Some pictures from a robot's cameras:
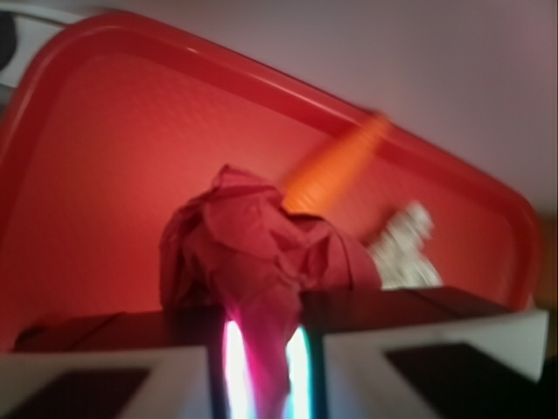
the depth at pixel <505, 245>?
Approximately 0.214 m
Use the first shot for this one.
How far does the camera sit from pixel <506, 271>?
Approximately 0.214 m
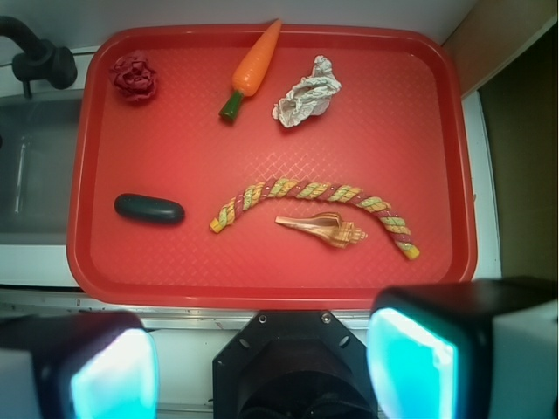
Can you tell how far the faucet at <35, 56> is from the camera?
Approximately 0.242 m
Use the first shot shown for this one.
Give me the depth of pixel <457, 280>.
Approximately 0.204 m
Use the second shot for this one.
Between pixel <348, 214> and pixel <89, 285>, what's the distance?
Approximately 0.243 m
